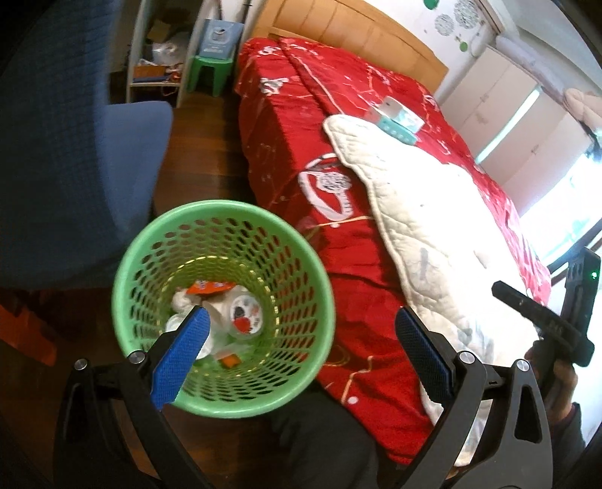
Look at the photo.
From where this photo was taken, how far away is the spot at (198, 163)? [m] The depth is 0.941 m.
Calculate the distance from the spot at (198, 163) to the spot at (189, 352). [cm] Roughly 104.1 cm in a straight line.
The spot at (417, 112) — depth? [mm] Estimated at 1294 mm.
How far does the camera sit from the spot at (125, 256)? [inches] Roughly 8.1 in from the viewpoint.
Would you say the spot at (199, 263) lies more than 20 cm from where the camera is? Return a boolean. True
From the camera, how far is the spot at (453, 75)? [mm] Looks like 1588 mm.
